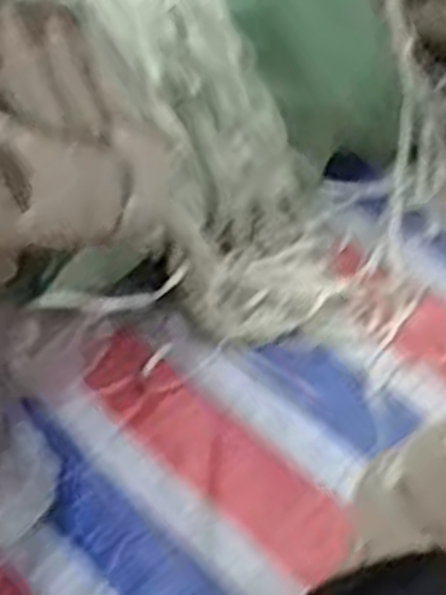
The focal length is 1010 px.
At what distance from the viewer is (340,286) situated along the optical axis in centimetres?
105.4

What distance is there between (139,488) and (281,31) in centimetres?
43.9

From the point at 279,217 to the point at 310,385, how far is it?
0.607 ft

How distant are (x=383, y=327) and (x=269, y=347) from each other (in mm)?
120

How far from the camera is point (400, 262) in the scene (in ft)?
3.52

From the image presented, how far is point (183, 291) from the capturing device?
104.0 cm

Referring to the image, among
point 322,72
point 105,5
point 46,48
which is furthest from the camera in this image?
point 322,72

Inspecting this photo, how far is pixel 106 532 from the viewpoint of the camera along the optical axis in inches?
36.23

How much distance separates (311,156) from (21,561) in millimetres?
467

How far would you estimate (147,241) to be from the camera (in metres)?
0.94

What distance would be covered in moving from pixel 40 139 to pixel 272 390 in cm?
45.8

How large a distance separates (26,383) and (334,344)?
303 mm

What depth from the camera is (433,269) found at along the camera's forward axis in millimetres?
1067

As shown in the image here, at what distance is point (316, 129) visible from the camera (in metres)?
1.00

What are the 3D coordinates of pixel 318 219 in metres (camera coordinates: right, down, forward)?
(0.105, -0.086, 1.103)

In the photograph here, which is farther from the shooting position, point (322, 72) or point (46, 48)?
point (322, 72)

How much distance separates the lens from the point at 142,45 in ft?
2.87

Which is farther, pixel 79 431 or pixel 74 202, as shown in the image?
pixel 79 431

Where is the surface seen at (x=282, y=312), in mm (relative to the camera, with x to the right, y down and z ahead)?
(62, 15, 1043)

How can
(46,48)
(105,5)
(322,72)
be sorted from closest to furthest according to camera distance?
(46,48)
(105,5)
(322,72)

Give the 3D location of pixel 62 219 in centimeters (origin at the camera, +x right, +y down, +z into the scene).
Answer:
(-10.6, -5.2, 67.9)

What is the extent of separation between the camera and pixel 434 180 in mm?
1150

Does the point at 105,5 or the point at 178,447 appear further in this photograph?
the point at 178,447
